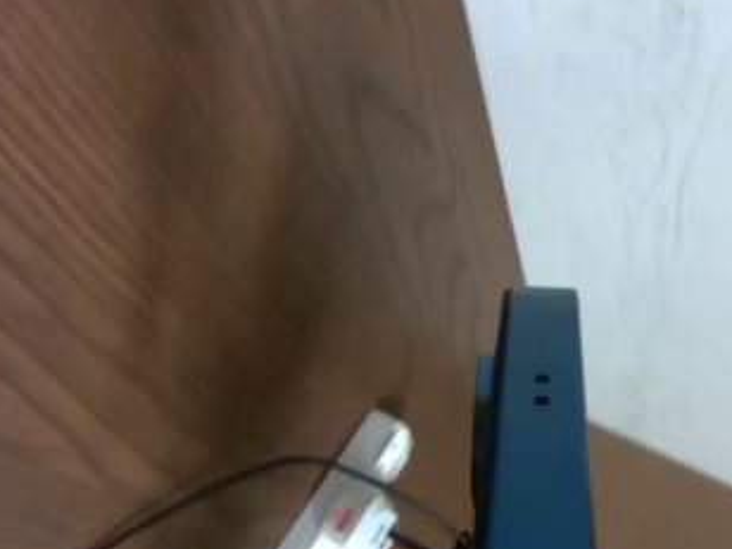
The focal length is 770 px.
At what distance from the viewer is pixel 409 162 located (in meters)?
0.520

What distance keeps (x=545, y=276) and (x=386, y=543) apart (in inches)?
11.82

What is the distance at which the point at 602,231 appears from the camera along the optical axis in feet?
2.016

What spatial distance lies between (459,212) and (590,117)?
0.442 ft

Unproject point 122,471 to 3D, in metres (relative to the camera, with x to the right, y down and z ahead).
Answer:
(-0.121, 0.101, 0.418)

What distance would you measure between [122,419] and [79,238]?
10.5cm

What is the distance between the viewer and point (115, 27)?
0.320 metres

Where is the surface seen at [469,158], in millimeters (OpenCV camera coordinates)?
(79, -87, 582)

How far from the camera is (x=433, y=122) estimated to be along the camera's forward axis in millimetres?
523

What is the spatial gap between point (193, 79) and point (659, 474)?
0.790m

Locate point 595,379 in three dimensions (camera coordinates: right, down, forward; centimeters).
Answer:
(27.0, 12.3, 87.8)

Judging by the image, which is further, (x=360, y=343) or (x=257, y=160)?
(x=360, y=343)

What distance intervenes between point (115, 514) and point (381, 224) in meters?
0.232

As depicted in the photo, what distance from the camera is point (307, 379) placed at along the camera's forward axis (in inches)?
20.69

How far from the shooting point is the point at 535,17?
1.542 feet

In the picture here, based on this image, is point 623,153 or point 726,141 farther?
point 623,153

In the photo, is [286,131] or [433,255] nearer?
[286,131]

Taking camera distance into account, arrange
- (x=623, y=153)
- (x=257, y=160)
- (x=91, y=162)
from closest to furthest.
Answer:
(x=91, y=162), (x=257, y=160), (x=623, y=153)

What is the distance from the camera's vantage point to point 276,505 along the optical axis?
1.821ft

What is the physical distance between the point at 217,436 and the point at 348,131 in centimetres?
19.2

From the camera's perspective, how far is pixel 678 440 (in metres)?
0.872

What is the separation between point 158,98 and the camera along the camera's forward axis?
348mm

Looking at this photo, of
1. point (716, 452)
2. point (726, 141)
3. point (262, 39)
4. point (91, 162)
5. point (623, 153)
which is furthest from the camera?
point (716, 452)
